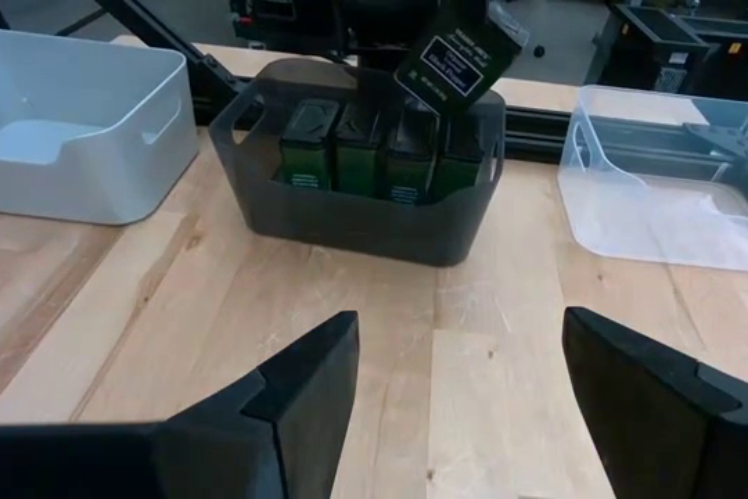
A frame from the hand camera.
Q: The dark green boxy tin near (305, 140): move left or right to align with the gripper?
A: Right
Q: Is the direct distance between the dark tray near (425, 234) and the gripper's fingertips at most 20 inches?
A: Yes
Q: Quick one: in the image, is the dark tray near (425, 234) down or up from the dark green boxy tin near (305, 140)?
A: Down
